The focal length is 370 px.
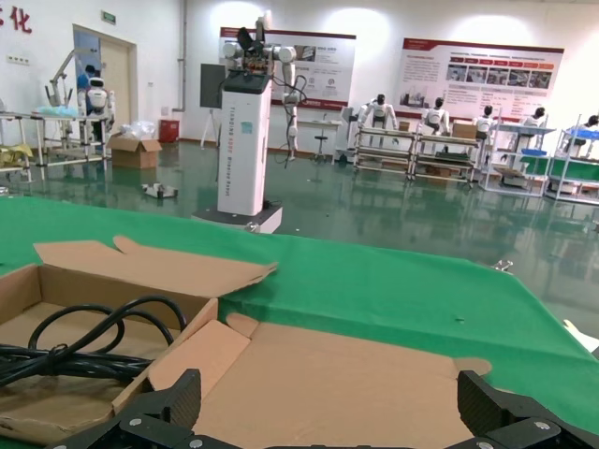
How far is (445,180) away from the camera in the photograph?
5.98 m

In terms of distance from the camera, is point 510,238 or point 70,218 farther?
point 510,238

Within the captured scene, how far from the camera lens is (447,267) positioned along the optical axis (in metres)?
0.70

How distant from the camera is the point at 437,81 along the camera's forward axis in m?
6.05

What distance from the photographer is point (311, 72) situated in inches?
246.94

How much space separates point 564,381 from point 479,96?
6.58m

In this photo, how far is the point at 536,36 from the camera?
562.0 cm

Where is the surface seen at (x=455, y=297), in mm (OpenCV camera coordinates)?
(249, 115, 590)

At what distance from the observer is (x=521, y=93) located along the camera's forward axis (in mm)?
5848

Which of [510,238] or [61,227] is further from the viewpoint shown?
[510,238]

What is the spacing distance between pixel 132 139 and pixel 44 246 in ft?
16.74

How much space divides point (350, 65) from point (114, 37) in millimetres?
3791

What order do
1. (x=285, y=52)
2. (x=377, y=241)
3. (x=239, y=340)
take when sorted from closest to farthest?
(x=239, y=340)
(x=285, y=52)
(x=377, y=241)

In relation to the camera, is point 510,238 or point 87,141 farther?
point 87,141

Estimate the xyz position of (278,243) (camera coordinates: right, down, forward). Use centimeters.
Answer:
(-4.8, 3.5, 75.6)

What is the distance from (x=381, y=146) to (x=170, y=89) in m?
4.05

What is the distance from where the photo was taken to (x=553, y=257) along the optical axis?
3.19 metres

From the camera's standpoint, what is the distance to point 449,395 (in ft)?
1.19

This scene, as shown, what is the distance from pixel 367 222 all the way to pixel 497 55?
4.17 meters

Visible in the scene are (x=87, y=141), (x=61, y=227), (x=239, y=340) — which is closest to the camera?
(x=239, y=340)

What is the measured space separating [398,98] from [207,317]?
6.50 m

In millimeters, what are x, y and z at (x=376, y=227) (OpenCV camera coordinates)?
(734, 10, 3591)

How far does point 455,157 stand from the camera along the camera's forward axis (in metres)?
5.78
